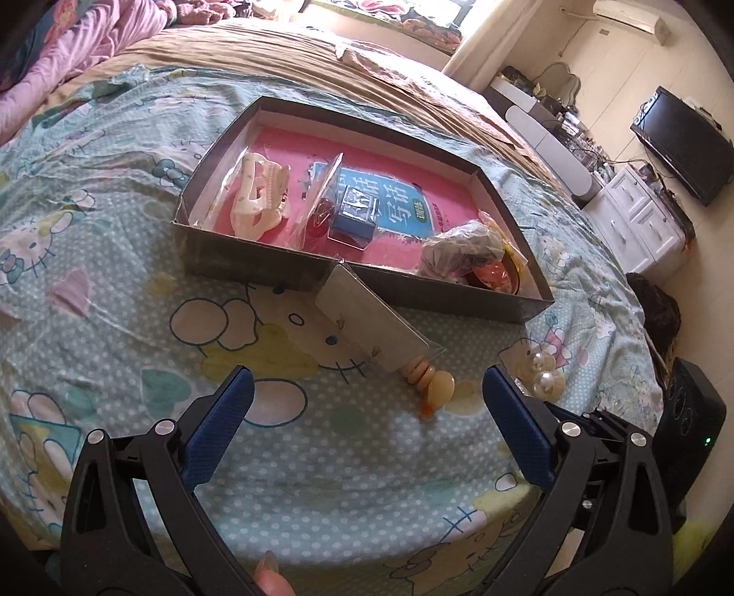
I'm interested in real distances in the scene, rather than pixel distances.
> dist the spot at 224,245 to the spot at 283,399?
3.3 inches
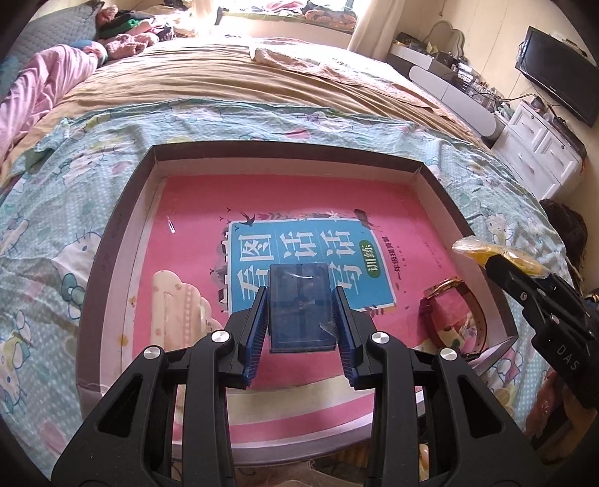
> dist the spot at 257,214 to the spot at 380,132?
11.2 inches
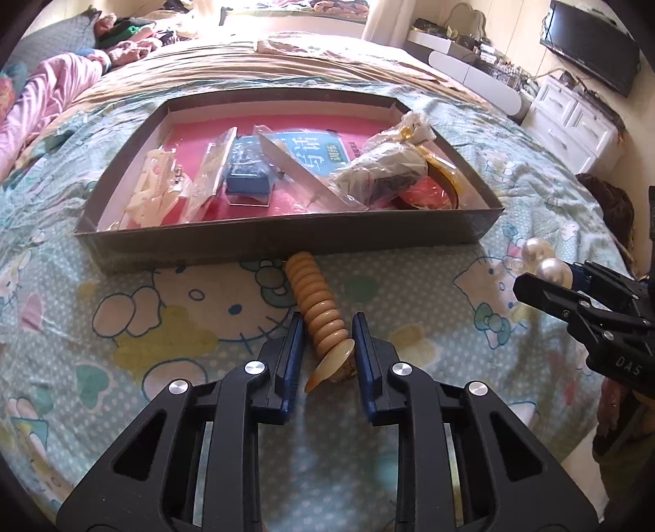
> dist the spot at 140,407 to the spot at 260,344?
2.9 inches
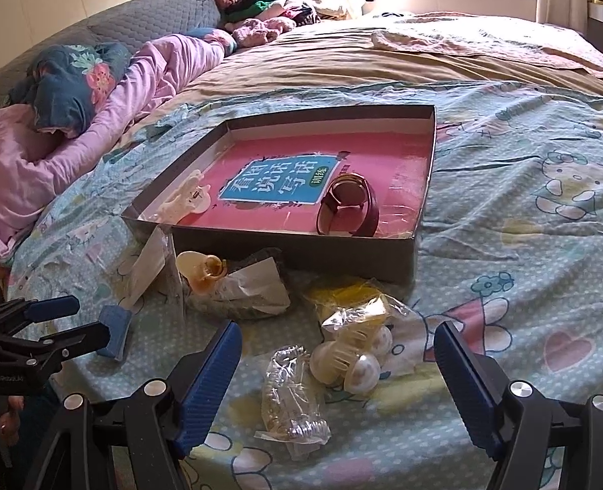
> dist the spot at 286,90 to the spot at 177,395?
24.2 inches
